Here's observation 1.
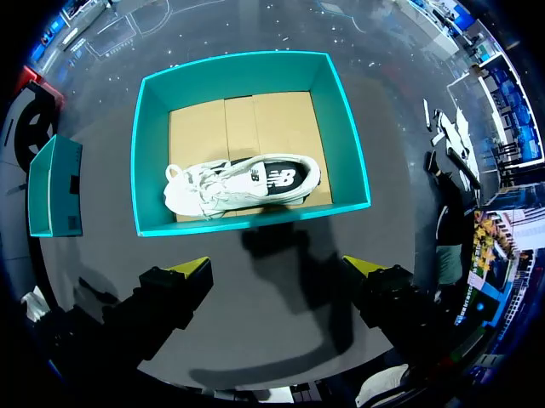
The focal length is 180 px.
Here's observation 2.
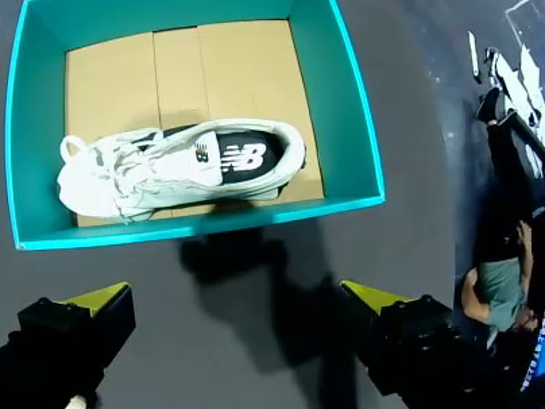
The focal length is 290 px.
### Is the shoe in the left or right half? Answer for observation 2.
left

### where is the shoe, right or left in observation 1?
right

